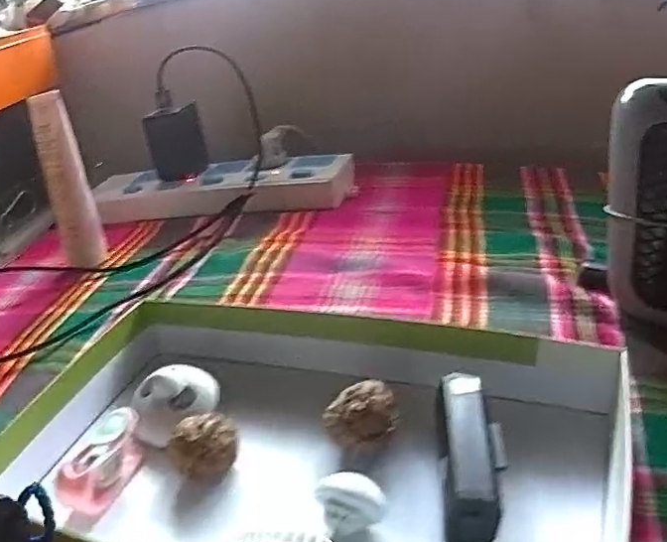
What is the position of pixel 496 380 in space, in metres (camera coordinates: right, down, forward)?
(0.071, 0.045, 0.257)

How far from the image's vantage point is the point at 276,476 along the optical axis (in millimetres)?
235

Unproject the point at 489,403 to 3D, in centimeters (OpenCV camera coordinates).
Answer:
(6.9, 5.6, 25.9)

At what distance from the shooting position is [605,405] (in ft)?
0.792

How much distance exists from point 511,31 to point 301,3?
0.209 meters

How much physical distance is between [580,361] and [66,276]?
38.1 centimetres

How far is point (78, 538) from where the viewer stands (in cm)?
16.9

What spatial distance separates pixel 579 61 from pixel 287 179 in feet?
1.047

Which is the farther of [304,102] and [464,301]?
[304,102]

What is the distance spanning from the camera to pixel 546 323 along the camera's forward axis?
1.043 feet

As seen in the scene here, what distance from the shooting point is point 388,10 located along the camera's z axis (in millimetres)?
583

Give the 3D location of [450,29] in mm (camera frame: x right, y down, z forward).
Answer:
(118, -247, 575)

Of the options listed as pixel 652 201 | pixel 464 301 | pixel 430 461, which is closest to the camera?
pixel 430 461

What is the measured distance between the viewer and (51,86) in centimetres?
62.2

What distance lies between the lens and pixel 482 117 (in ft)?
1.966

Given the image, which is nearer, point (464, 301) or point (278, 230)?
point (464, 301)

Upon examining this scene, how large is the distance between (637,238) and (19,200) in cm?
59.9

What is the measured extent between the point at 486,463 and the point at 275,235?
0.294 m

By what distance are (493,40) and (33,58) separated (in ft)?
1.534

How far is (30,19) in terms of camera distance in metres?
0.576

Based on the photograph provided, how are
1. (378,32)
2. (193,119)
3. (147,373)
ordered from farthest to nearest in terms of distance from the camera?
(378,32) > (193,119) > (147,373)

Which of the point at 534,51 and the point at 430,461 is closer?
the point at 430,461

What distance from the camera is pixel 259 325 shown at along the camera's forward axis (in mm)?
294
